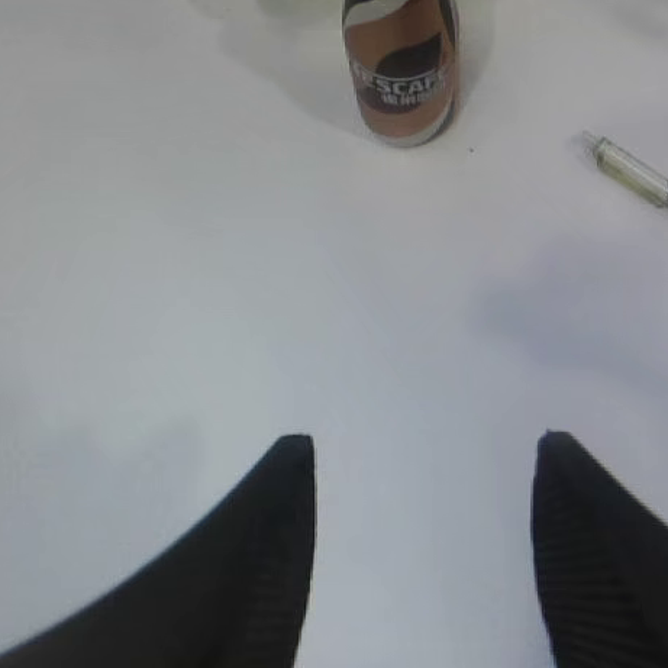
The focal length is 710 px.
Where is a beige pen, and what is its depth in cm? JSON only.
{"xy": [613, 160], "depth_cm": 38.8}
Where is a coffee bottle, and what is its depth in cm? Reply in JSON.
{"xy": [400, 16], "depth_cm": 31.2}
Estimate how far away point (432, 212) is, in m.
0.393
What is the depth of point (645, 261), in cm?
37.6
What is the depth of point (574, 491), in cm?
9.6
